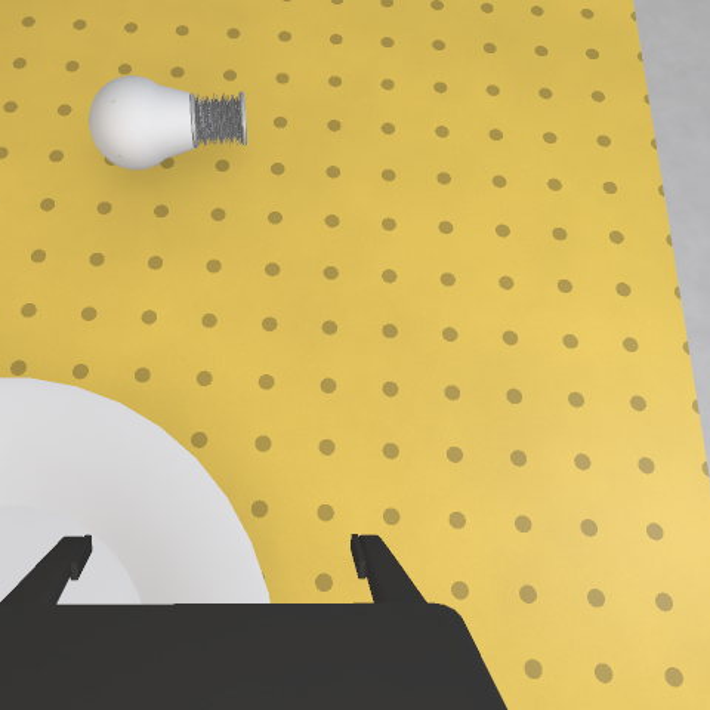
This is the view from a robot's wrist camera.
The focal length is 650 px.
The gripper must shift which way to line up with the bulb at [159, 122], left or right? Left, no doubt.
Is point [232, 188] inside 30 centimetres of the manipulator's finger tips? Yes
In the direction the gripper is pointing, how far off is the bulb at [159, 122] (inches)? The bulb at [159, 122]: 2.2 inches.
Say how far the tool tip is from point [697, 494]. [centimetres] About 13.8 centimetres from point [697, 494].
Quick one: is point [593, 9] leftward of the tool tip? No
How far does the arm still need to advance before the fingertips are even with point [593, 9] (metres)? Point [593, 9] is 0.115 metres ahead.
